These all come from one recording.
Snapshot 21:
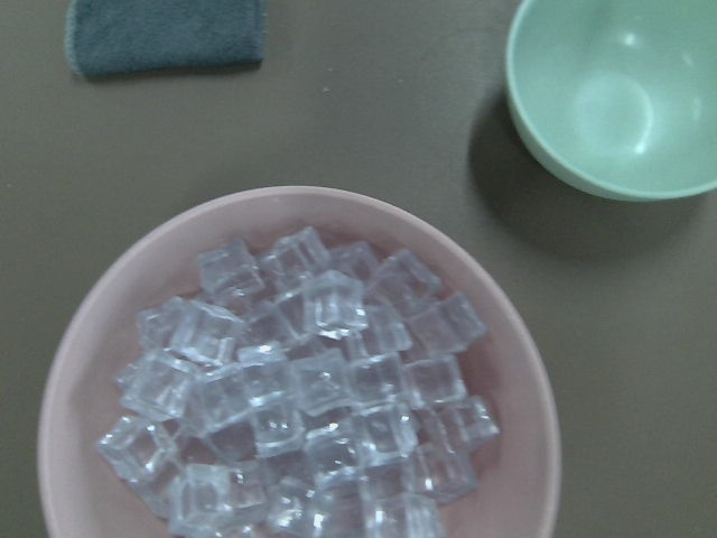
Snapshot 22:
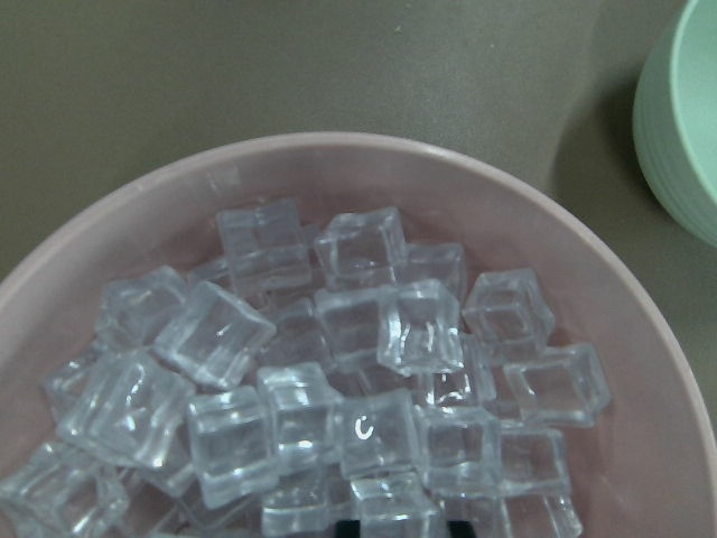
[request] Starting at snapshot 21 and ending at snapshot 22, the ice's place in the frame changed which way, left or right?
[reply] Left
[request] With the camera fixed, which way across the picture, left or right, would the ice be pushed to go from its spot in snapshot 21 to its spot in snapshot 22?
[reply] Left
